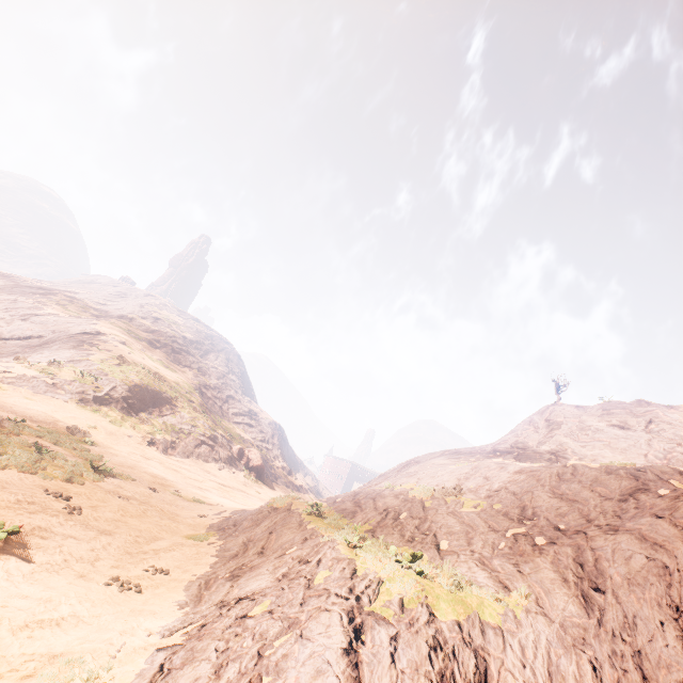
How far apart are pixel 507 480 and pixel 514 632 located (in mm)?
9167

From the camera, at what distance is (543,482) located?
12.6m

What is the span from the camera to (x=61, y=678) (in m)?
4.45

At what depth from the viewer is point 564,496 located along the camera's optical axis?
37.3ft

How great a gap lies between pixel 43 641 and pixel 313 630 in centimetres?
393

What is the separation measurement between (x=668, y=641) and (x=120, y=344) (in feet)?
165

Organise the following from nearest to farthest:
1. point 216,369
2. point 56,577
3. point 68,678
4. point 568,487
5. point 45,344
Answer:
1. point 68,678
2. point 56,577
3. point 568,487
4. point 45,344
5. point 216,369

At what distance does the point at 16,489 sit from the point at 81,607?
231 inches

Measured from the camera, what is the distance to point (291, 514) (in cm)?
1175

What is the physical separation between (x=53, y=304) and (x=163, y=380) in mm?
28496

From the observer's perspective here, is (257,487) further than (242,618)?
Yes

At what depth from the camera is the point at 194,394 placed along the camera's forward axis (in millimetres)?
46219

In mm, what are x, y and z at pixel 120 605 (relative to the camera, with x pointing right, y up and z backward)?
(-4281, -5106, -6602)

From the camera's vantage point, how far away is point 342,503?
14.7 m

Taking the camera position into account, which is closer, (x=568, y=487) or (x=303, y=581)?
(x=303, y=581)

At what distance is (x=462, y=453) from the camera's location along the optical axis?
3266 centimetres

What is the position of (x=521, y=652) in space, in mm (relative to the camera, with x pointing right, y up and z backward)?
(3054, -5284, -5801)

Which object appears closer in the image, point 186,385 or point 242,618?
point 242,618

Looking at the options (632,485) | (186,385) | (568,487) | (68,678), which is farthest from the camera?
(186,385)

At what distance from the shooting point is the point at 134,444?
25344 mm

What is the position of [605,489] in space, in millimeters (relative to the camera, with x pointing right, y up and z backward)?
(8405, -4703, -10867)

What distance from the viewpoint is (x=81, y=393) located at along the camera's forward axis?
27.1 m

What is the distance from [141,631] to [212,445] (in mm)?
32712
